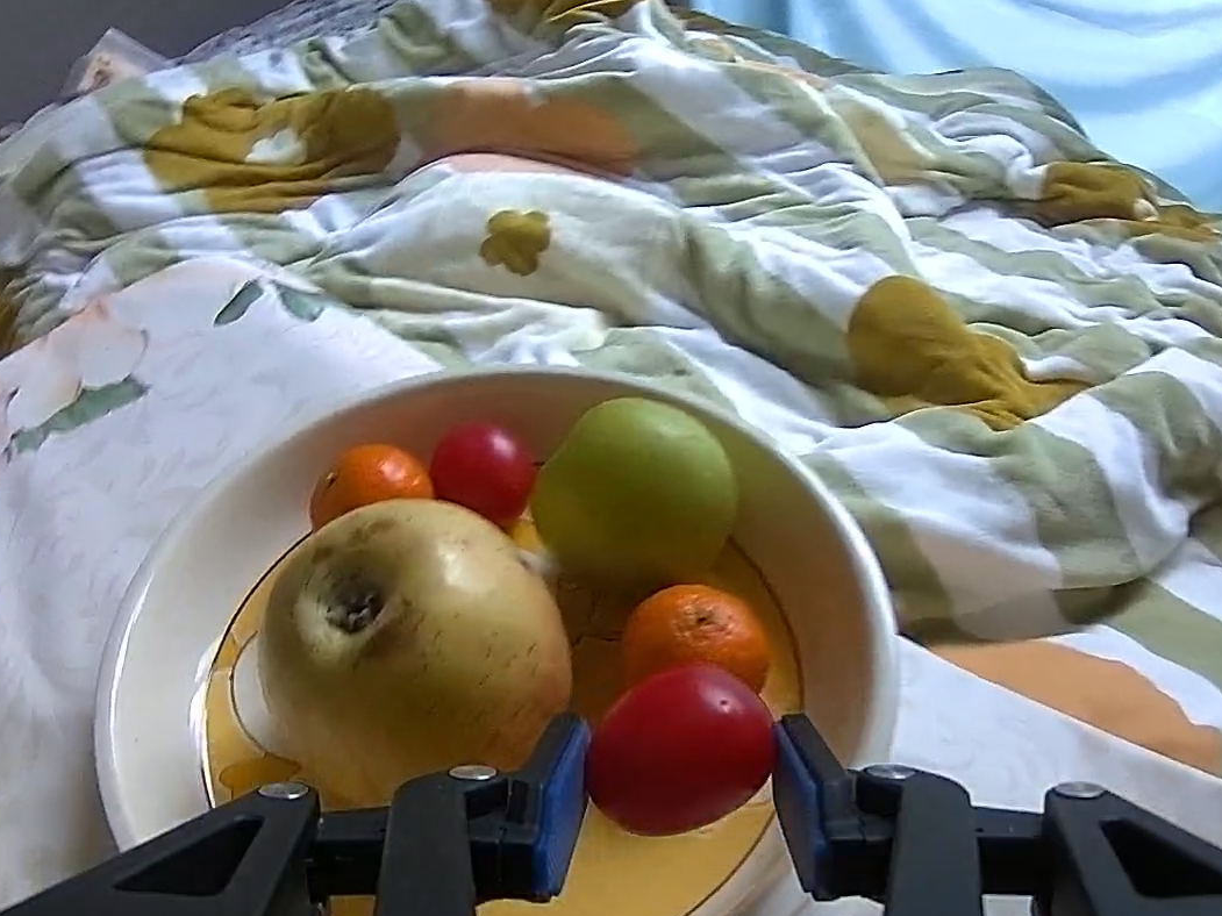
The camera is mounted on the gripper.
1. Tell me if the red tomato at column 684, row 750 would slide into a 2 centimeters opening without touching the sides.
No.
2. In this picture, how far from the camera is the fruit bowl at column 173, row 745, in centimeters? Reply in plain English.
Looking through the camera, the fruit bowl at column 173, row 745 is about 18.4 centimeters away.
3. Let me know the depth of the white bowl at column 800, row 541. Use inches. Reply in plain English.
The camera is separated from the white bowl at column 800, row 541 by 8.7 inches.
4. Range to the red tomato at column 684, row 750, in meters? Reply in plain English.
The depth of the red tomato at column 684, row 750 is 0.129 meters.
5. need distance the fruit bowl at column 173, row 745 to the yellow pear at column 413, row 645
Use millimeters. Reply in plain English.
The real-world distance between the fruit bowl at column 173, row 745 and the yellow pear at column 413, row 645 is approximately 86 millimeters.
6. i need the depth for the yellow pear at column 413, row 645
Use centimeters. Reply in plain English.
From the lens, the yellow pear at column 413, row 645 is about 15.6 centimeters away.
